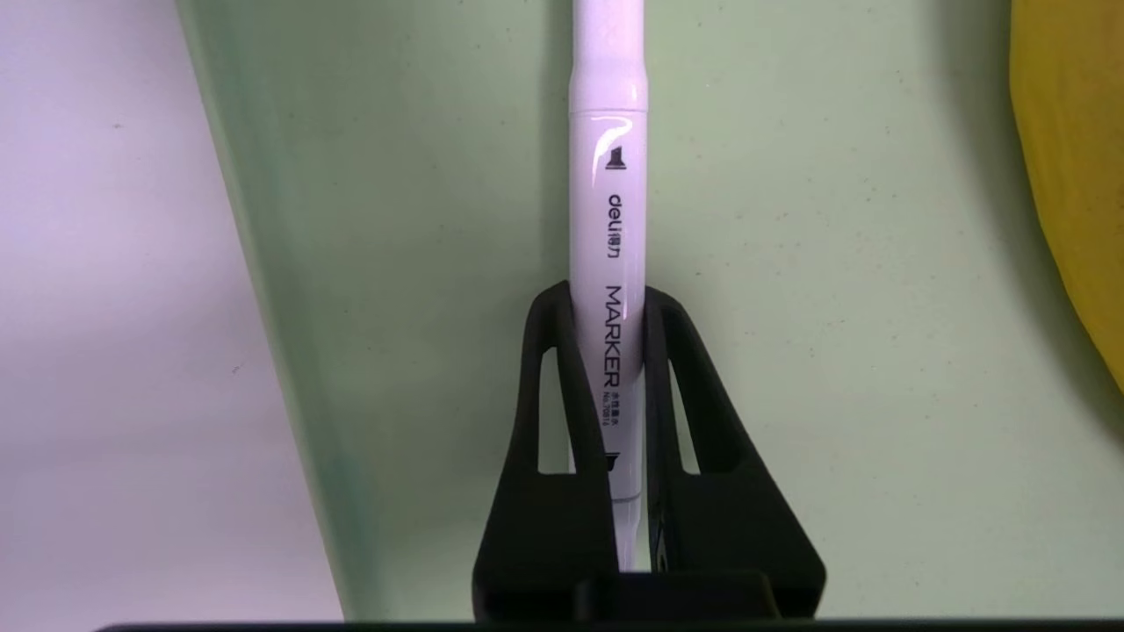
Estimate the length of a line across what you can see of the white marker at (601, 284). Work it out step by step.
True span ~ 1.9 cm
Edges: (571, 284), (644, 284)
Span in pixels = 644 - 571 = 73 px
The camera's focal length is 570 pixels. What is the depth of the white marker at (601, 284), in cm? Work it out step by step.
Distance from the camera = focal length * true span / span in pixels = 570 * 1.9 / 73 = 14.8 cm
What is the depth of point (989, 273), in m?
0.13
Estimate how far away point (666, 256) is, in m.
0.13
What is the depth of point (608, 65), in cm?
13.4
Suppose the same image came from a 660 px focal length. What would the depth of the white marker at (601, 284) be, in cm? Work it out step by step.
Distance from the camera = focal length * true span / span in pixels = 660 * 1.9 / 73 = 17.2 cm
